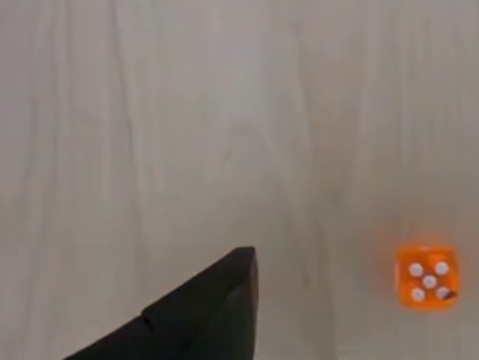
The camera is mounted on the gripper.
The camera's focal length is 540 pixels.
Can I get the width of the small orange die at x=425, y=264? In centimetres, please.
1.6 centimetres.
